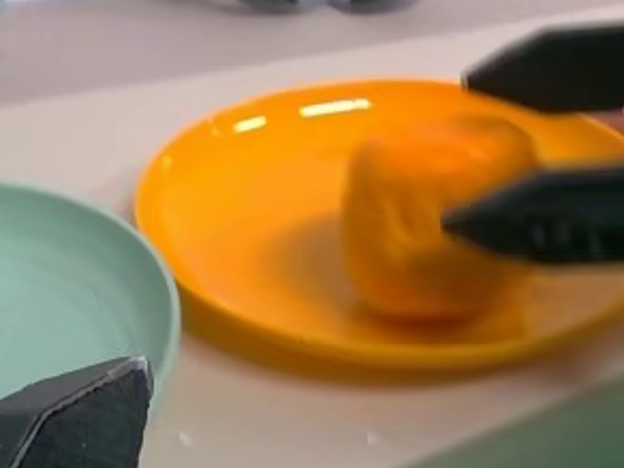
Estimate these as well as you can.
the yellow plate at pixel [259, 204] z-depth (m) = 0.334
real distance point [541, 285] to point [129, 242] (m) = 0.135
